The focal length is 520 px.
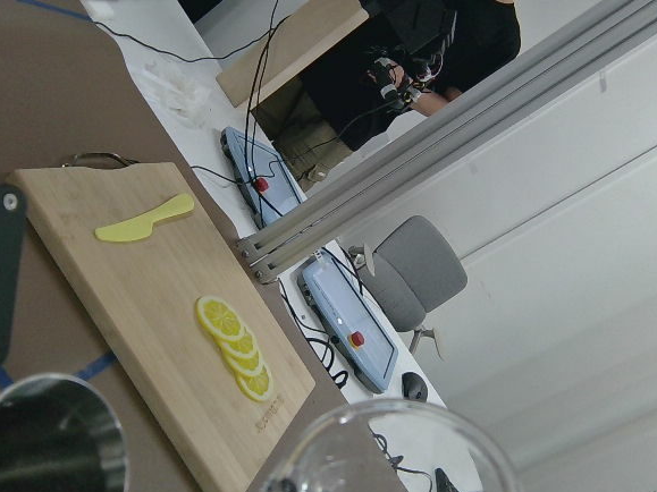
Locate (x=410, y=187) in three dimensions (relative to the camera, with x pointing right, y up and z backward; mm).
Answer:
(99, 71, -631)

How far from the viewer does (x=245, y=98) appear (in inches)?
51.25

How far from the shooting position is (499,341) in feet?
8.589

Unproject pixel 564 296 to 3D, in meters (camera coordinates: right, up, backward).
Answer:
(1.129, -0.242, -2.488)

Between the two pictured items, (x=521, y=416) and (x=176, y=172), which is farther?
(x=521, y=416)

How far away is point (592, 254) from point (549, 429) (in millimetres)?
855

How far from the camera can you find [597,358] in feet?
8.226

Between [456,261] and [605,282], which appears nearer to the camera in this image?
[456,261]

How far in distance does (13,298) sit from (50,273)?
0.919 ft

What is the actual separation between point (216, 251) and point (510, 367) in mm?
2346

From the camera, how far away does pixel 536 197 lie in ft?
7.908

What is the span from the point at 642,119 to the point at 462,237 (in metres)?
0.928

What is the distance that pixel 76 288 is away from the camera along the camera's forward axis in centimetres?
43.4

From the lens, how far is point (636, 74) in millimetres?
2187

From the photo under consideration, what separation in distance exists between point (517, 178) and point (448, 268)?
577 millimetres

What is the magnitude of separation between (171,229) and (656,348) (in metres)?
2.574

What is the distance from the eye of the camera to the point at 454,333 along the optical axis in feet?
8.747

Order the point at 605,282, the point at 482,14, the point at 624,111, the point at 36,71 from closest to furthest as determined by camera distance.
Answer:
the point at 36,71 < the point at 482,14 < the point at 624,111 < the point at 605,282

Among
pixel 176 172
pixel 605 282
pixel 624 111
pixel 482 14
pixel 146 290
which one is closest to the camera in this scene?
pixel 146 290

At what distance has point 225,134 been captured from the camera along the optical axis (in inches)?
43.83

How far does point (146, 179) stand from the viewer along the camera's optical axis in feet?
1.911

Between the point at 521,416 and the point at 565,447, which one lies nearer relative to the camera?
the point at 565,447

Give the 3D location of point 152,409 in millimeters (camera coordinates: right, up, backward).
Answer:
(-144, -134, -436)
